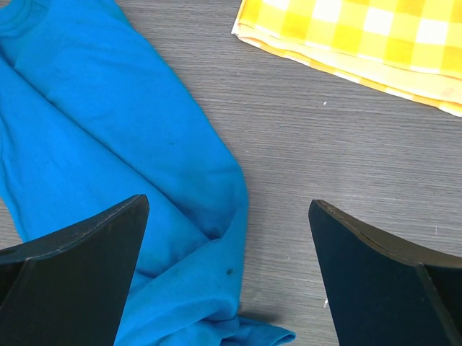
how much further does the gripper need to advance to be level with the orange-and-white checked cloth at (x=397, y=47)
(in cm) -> About 18.9cm
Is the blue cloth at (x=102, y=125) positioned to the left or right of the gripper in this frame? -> Left
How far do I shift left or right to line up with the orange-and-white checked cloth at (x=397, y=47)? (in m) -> Right: 0.164m
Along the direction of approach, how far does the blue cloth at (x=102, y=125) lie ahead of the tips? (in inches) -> About 5.3in
